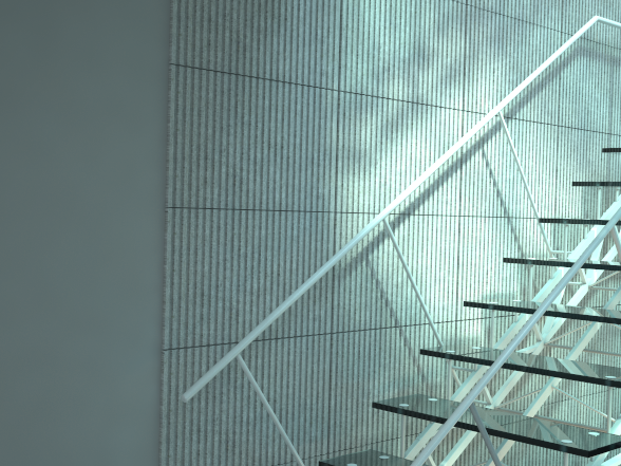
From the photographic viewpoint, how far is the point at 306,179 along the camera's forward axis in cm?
303

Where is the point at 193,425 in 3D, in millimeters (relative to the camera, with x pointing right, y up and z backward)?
(-338, -562, -2771)

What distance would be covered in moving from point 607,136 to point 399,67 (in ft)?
4.75

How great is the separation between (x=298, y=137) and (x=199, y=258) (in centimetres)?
53

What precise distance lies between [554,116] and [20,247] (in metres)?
2.42

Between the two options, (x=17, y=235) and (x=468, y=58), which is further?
(x=468, y=58)

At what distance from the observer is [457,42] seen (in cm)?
351

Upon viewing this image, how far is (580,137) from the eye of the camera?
4110 millimetres

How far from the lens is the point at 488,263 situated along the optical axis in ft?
12.1

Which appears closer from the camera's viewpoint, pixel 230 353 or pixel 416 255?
pixel 230 353

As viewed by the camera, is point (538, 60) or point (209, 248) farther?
point (538, 60)

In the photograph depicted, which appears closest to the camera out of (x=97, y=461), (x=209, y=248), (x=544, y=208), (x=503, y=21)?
(x=97, y=461)

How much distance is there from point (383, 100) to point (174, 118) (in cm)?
86

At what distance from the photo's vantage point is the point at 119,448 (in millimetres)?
2628

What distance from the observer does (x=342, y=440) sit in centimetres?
318

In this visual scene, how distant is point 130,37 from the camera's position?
2603mm

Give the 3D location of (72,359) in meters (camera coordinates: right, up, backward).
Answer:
(-0.62, -0.33, -2.52)

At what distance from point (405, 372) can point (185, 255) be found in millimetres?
1053

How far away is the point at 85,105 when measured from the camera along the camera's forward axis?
2.52 metres

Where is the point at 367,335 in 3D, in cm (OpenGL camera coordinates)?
(20, -36, -324)

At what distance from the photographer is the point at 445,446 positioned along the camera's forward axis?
3.55 metres

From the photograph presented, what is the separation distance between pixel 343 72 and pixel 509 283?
4.03 feet

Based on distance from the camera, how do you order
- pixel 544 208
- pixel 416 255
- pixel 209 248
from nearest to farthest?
1. pixel 209 248
2. pixel 416 255
3. pixel 544 208
